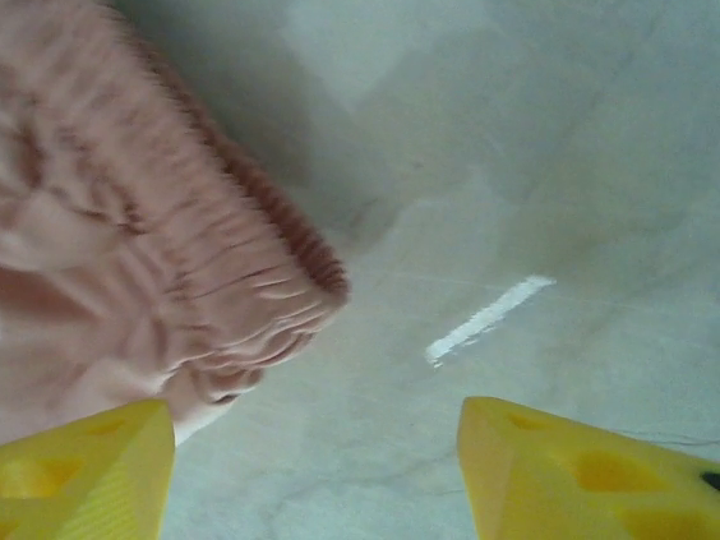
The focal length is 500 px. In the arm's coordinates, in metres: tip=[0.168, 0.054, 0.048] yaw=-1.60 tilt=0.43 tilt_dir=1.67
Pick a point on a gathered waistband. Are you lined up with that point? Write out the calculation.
Gathered waistband: at (224, 248)
Where the gripper would land: (380, 301)
Gap right in the picture ≈ -0.026 m
Gap up in the picture ≈ 0.025 m
Picture right, in the arm's axes = (cos(yaw), sin(yaw)) = (cos(-1.60), sin(-1.60)) = (-0.029, -1.000)
Picture up, in the arm's axes = (-sin(yaw), cos(yaw)) = (1.000, -0.029)
Move = gap right × picture right + gap up × picture up = -0.026 × (-0.029, -1.000) + 0.025 × (1.000, -0.029) = (0.026, 0.025) m
New position = tip + move = (0.168, 0.054) + (0.026, 0.025) = (0.194, 0.079) m
Distance to move = √(0.026² + 0.025²) = 0.036 m
Lined up (within 0.02 m)? 0.036 ≥ 0.02, so no
